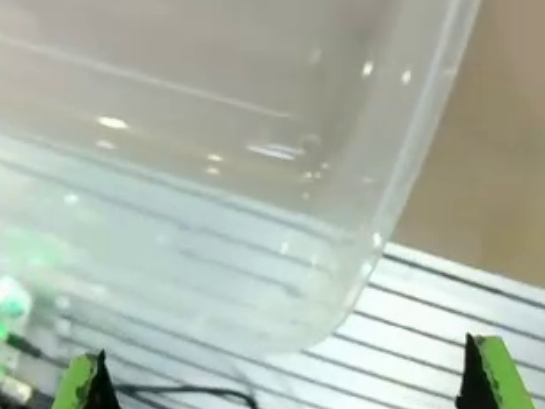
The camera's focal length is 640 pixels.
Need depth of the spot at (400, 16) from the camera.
Approximately 253 millimeters.
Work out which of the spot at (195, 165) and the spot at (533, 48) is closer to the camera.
The spot at (533, 48).
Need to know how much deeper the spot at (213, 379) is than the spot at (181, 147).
Approximately 280 millimeters.
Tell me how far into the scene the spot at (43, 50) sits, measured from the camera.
Approximately 299 millimeters.
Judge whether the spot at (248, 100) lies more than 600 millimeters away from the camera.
No.
